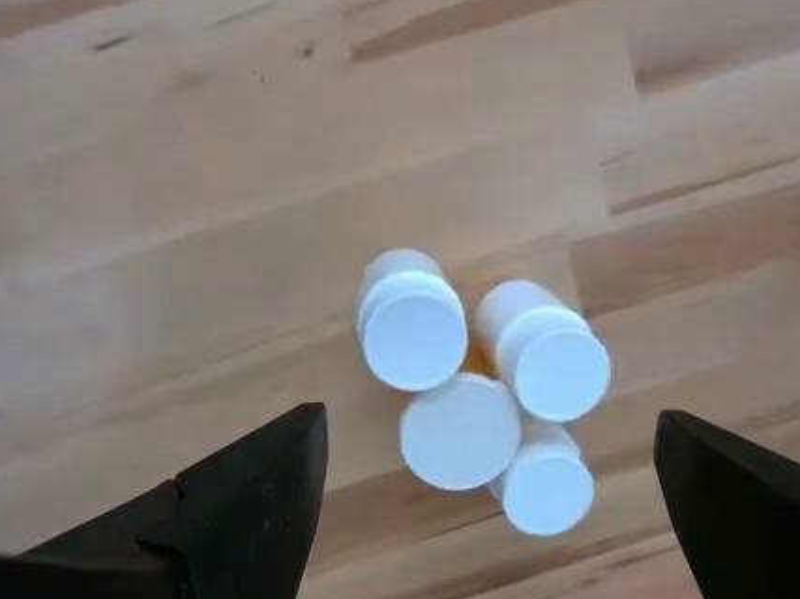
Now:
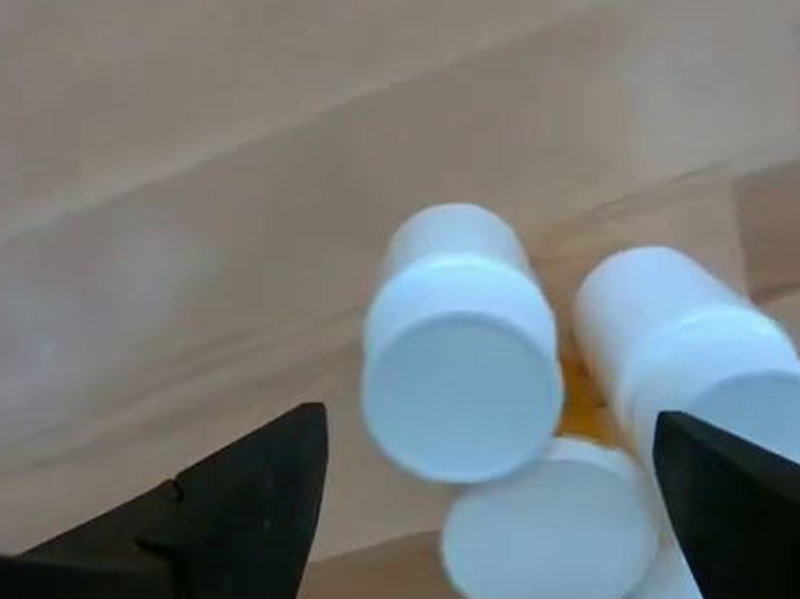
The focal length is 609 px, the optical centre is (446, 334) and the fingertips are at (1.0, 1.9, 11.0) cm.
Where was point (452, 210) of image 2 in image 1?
[403, 252]
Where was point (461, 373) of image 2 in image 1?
[417, 328]
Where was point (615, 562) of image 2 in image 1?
[497, 447]
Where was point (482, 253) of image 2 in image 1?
[424, 271]
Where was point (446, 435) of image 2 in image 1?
[408, 362]
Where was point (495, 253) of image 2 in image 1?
[431, 273]
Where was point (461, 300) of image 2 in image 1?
[417, 291]
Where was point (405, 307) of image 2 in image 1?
[387, 295]
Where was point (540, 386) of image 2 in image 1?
[457, 336]
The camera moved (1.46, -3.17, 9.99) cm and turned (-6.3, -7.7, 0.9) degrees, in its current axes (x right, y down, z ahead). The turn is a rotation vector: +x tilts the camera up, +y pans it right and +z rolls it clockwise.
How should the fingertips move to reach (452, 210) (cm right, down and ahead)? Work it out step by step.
Match in image 1: (403, 252)
Lens distortion: small
Without the rotation = (403, 252) rotated by (6.3, 7.7, -0.9) degrees = (483, 183)
Shift in x = 483 - 452 = 31 px
Pixels from centre = 483 - 446 = 37 px
Depth = (focal length · move right - pixels from centre · move ahead) / shift = (609 · 1.46 - 37 · 9.99) / 31 = (889.14 - 369.63) / 31 = 519.51 / 31 = 16.8 cm
Right of the camera = (x - centre x) · depth / focal length = (452 - 446) · 16.8 / 609 = 0.2 cm
Down from the camera = (y - centre y) · depth / focal length = (210 - 334) · 16.8 / 609 = -3.4 cm
From the fingertips = (right, down, depth) - fingertips = (0.2, -3.4, 16.8) - (1.0, 1.9, 11.0) = (-0.8, -5.3, 5.8) cm
If I closed now, would that point be between the fingertips? no
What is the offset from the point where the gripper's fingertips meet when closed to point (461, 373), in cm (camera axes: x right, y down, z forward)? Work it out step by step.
Match in image 1: (417, 328)
Lens distortion: small
Without the rotation = (417, 328) rotated by (6.3, 7.7, -0.9) degrees = (499, 260)
Shift in y = 260 - 373 = -113 px
Pixels from centre = 260 - 334 = -74 px
Depth = (focal length · move down - pixels from centre · move ahead) / shift = (609 · (-3.17) - (-74) · 9.99) / (-113) = (-1930.53 - (-739.26)) / (-113) = -1191.27 / (-113) = 10.5 cm
Right of the camera = (x - centre x) · depth / focal length = (461 - 446) · 10.5 / 609 = 0.3 cm
Down from the camera = (y - centre y) · depth / focal length = (373 - 334) · 10.5 / 609 = 0.7 cm
From the fingertips = (right, down, depth) - fingertips = (0.3, 0.7, 10.5) - (1.0, 1.9, 11.0) = (-0.7, -1.2, -0.5) cm
If I closed now, would that point be between the fingertips? maybe
